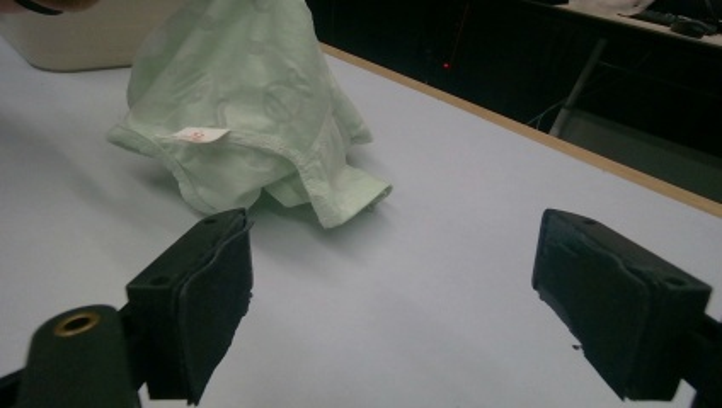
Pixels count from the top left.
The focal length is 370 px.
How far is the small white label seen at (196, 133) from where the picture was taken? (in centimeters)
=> 19.3 centimeters.
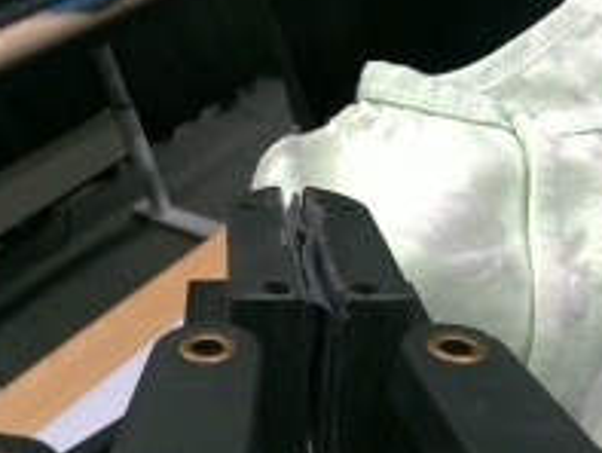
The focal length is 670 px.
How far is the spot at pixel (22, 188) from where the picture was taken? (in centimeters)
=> 176.1 centimeters.
